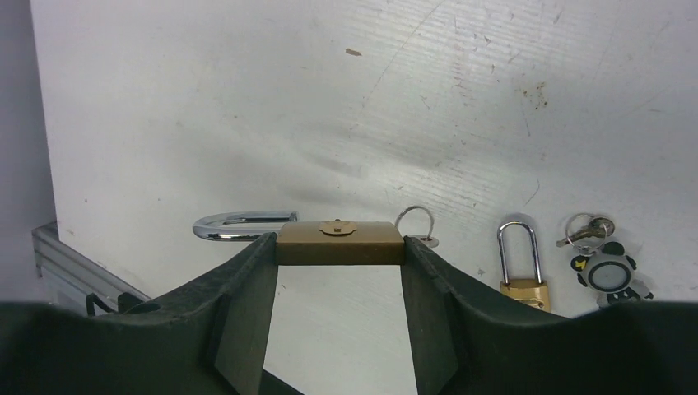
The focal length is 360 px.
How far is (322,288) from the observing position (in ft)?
1.091

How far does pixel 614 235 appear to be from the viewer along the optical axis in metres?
0.222

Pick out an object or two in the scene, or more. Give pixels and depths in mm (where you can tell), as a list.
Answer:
- large brass padlock (339, 243): 143 mm
- ring (416, 224)

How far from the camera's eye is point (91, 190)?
443mm

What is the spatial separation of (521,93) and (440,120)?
0.052 metres

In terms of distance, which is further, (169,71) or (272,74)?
(169,71)

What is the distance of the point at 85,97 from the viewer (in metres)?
0.397

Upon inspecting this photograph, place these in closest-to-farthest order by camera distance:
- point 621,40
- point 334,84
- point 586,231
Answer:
1. point 621,40
2. point 586,231
3. point 334,84

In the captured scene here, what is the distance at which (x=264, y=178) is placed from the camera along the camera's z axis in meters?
0.324

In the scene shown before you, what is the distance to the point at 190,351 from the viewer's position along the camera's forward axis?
0.063 m

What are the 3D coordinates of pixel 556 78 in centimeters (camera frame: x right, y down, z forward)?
(12.5, -7.0, 21.1)

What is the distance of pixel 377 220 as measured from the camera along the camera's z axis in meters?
0.288

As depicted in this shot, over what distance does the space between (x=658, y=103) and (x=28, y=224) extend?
723 mm

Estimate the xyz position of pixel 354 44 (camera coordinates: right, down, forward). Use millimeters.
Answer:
(6, -109, 255)

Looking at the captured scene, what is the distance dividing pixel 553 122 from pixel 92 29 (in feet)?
1.414

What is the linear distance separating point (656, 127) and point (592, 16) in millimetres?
72

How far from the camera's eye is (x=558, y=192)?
22.8 centimetres

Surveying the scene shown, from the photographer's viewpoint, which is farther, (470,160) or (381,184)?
(381,184)
